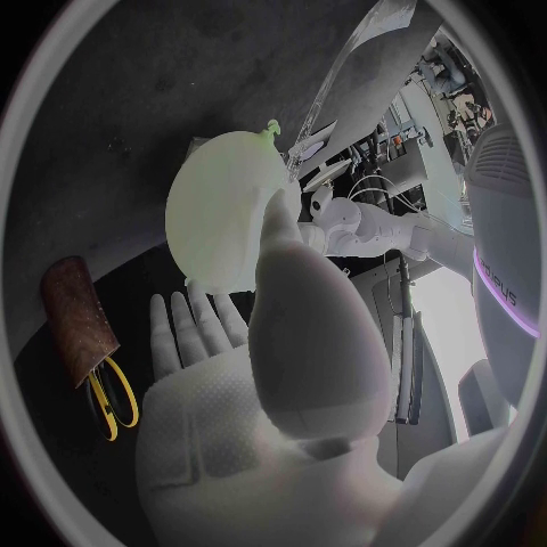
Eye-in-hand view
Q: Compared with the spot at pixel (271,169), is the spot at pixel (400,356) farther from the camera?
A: Yes.
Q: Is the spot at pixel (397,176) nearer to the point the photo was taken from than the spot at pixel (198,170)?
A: No.
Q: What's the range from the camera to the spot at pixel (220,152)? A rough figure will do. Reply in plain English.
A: Looks like 0.12 meters.
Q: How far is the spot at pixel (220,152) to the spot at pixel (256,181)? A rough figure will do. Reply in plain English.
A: 0.04 meters
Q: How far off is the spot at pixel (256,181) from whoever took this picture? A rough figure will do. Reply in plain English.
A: It's 0.13 meters away.
